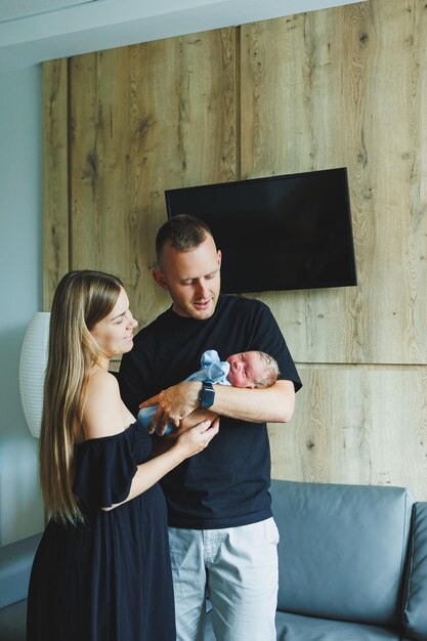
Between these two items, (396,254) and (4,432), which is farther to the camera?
(4,432)

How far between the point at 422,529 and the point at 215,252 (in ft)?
4.57

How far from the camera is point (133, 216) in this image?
338 centimetres

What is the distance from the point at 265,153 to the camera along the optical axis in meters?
3.09

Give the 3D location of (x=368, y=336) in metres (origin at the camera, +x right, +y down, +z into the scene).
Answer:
(0.66, 0.07, 2.89)

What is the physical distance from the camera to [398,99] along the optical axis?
9.32ft

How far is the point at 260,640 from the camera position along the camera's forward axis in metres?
1.82

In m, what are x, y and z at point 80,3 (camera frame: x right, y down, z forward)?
(-0.64, -1.53, 3.28)

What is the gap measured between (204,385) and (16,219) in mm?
2362

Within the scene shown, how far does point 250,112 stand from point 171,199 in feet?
1.76

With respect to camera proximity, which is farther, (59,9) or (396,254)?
(59,9)

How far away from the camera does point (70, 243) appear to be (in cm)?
354

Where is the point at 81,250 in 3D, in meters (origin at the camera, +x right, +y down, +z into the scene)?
(-0.68, -0.36, 3.49)

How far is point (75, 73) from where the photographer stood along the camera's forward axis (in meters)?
3.52

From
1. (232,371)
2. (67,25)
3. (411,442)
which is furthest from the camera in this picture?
(67,25)

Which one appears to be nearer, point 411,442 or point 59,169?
point 411,442

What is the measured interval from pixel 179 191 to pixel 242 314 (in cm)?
136

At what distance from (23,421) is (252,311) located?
2169 mm

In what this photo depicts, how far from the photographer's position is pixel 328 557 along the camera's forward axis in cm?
261

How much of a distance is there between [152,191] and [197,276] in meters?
1.56

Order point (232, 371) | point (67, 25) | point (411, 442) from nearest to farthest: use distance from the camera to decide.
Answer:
point (232, 371) < point (411, 442) < point (67, 25)

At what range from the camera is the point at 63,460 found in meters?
1.61

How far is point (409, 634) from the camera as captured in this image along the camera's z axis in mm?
2389
